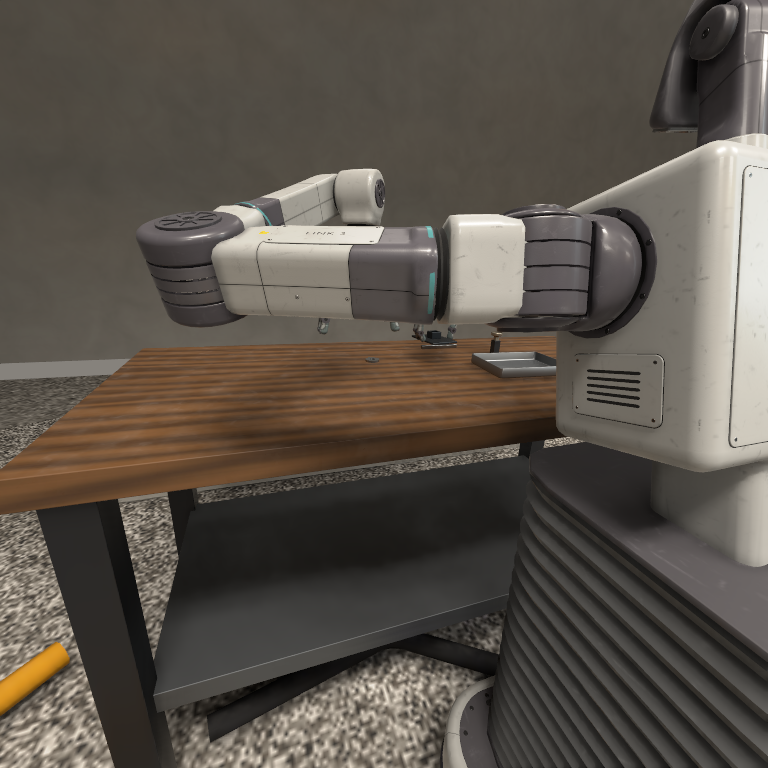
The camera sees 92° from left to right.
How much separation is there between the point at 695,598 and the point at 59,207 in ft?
16.142

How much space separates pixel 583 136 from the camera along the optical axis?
192.98 inches

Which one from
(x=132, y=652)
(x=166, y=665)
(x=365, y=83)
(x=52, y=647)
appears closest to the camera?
(x=132, y=652)

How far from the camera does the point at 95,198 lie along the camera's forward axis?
3532mm

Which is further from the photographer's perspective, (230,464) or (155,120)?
(155,120)

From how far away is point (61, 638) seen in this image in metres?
1.125

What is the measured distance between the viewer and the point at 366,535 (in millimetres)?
1128

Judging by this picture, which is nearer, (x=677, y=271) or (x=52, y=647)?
(x=677, y=271)

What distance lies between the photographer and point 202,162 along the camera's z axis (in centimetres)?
370.5

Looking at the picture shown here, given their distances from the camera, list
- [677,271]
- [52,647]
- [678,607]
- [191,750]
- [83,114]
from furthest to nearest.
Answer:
[83,114], [52,647], [191,750], [678,607], [677,271]

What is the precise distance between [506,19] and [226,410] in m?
5.664

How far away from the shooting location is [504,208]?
486.7 centimetres

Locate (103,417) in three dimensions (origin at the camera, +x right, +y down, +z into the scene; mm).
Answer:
(-481, 57, 637)

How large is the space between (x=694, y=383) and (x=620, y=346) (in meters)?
0.076

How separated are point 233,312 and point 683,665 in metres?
0.565

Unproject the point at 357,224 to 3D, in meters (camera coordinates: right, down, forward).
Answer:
(-0.047, -0.282, 0.656)

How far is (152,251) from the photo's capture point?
13.49 inches

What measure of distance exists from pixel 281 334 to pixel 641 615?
4.422 metres

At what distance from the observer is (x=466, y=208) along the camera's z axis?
15.439 ft

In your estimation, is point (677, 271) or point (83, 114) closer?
point (677, 271)

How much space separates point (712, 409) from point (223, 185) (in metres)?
4.504

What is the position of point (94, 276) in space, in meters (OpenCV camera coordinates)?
(-2.897, -1.076, 3.717)

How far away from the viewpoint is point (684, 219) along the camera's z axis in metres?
0.313
